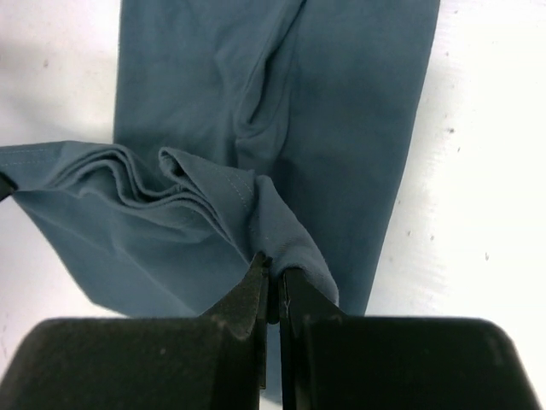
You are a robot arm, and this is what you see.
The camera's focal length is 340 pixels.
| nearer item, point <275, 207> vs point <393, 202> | point <275, 207> |
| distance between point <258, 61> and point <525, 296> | 20 centimeters |
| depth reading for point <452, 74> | 18 centimeters |
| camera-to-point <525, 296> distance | 18 centimeters |
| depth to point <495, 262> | 18 centimeters |
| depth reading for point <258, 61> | 20 centimeters |
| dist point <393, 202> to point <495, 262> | 6 centimeters |
